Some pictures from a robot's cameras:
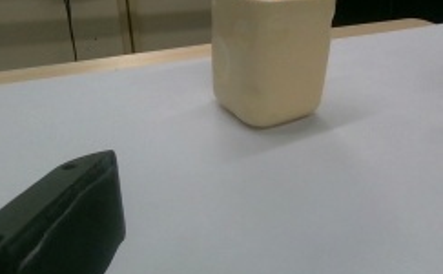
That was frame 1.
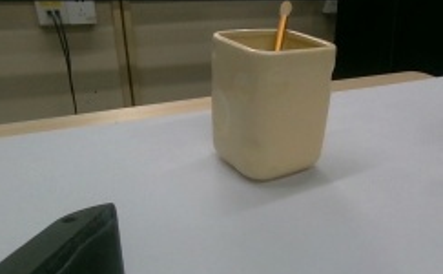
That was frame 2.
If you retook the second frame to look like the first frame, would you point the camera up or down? Down
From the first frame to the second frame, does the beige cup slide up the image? No
